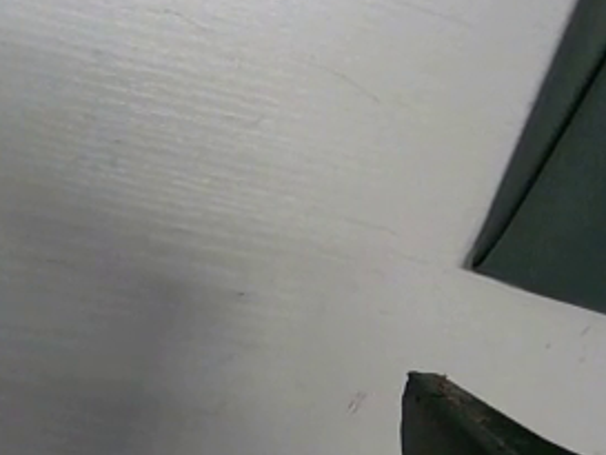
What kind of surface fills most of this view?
It is a pale, whitish-grey flat surface with some scuffs and small marks.
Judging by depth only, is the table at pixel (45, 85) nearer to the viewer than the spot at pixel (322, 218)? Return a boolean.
true
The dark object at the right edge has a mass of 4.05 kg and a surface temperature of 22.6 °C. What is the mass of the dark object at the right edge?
The dark object at the right edge has a mass of 4.05 kg.
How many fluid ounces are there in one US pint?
16 US fluid ounces
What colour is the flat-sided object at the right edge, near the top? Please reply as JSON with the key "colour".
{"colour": "dark green-grey"}
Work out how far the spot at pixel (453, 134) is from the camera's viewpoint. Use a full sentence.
Measured from the camera, the spot at pixel (453, 134) is 23 cm away.
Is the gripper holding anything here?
No, nothing can be seen held in the gripper.
